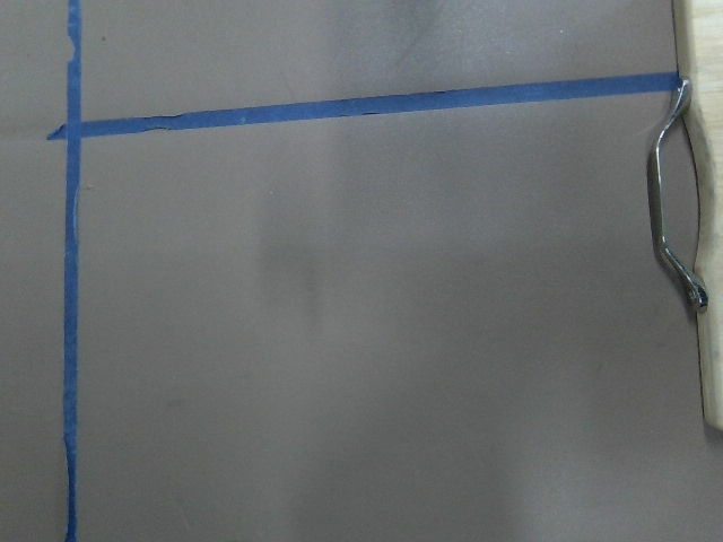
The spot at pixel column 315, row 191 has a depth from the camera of 31 cm.
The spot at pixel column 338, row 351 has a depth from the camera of 30 cm.
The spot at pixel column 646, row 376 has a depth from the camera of 27 cm.
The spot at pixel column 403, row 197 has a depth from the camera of 30 cm.
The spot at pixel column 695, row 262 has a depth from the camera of 27 cm.
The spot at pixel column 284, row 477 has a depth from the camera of 30 cm.
